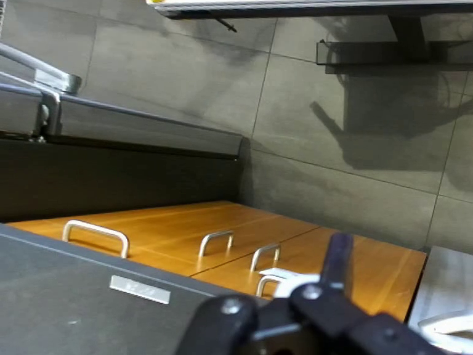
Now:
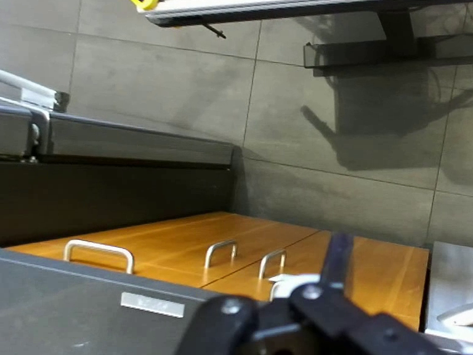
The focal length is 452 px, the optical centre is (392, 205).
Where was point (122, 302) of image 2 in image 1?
[111, 285]
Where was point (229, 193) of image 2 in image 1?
[235, 183]
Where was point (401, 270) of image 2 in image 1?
[394, 272]
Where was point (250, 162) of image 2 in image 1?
[258, 154]
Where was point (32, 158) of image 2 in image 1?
[40, 138]
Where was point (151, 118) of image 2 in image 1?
[164, 104]
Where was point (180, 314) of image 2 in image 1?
[165, 300]
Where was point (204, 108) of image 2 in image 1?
[216, 98]
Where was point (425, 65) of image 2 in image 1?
[436, 69]
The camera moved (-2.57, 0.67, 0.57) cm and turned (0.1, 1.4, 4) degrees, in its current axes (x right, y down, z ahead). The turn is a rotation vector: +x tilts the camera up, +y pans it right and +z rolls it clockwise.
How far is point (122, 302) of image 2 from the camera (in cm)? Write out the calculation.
Same point in image 1: (111, 285)
Lens distortion: small
Corrected for the turn = (111, 285) rotated by (-0.1, -1.4, -4) degrees = (102, 307)
Shift in x = 102 - 122 = -20 px
Pixels from centre = 102 - 392 = -290 px
Depth = (focal length · move right - pixels from centre · move ahead) / shift = (452 · (-2.57) - (-290) · 0.57) / (-20) = (-1161.64 - (-165.3)) / (-20) = -996.34 / (-20) = 49.8 cm
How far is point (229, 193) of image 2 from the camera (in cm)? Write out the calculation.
Same point in image 1: (235, 183)
Lens distortion: small
Corrected for the turn = (235, 183) rotated by (-0.1, -1.4, -4) degrees = (221, 195)
Shift in x = 221 - 229 = -8 px, too small to triangulate
Estimated depth ≈ 123.2 cm
